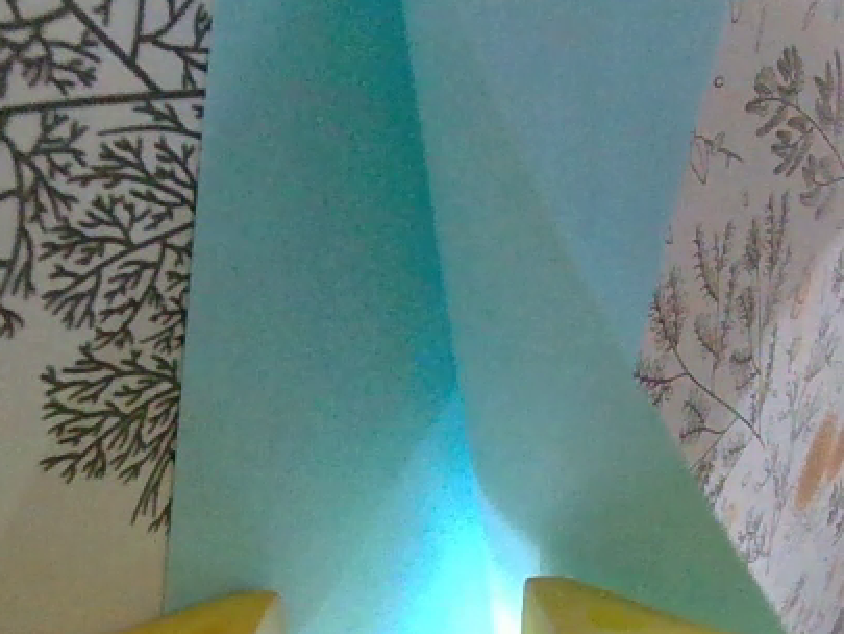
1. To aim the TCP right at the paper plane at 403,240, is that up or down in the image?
Up, in its own frame.
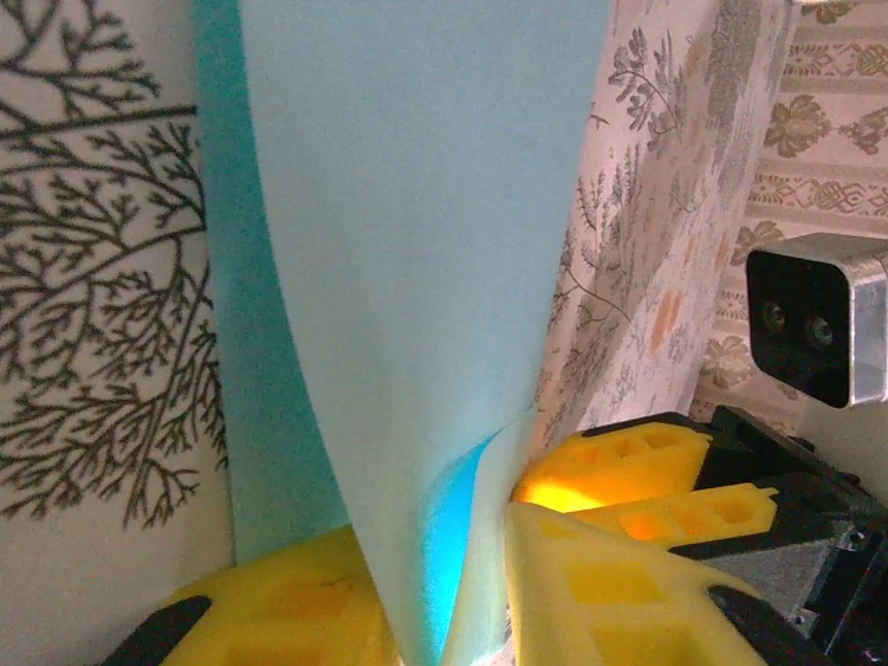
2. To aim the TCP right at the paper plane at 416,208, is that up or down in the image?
Up, in its own frame.
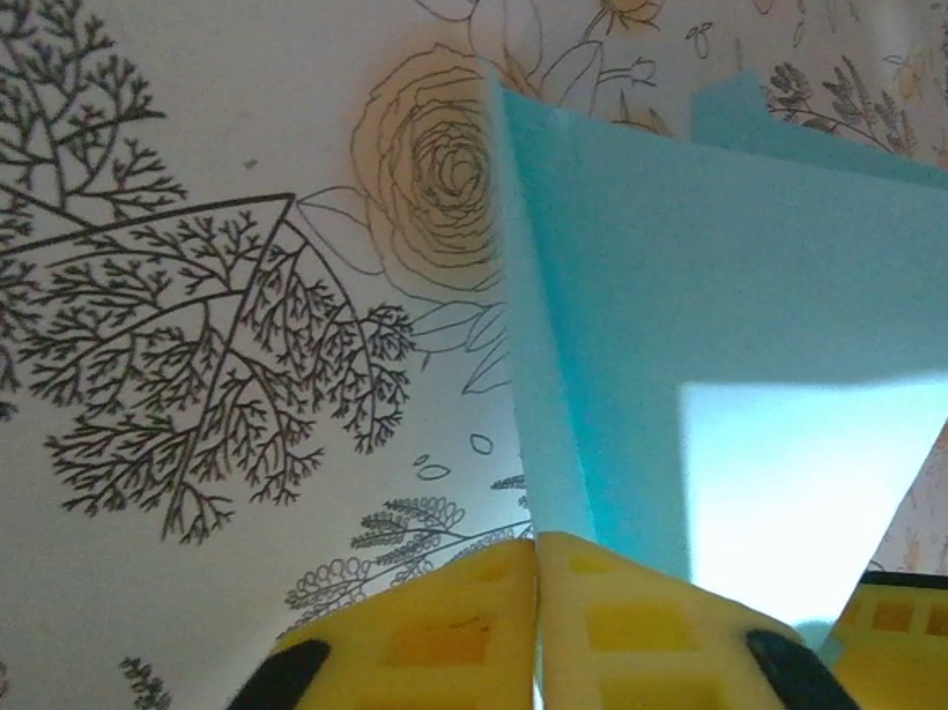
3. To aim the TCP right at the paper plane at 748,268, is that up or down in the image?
Up, in its own frame.
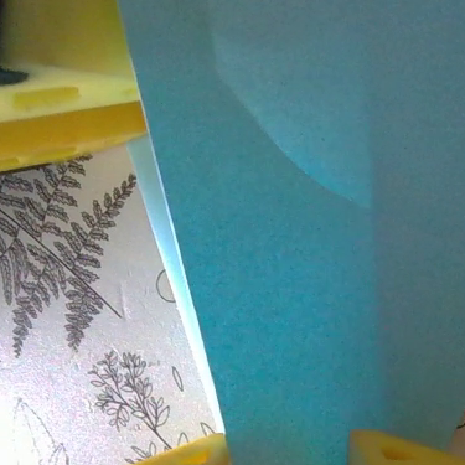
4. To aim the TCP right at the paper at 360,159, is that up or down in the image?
Up, in its own frame.
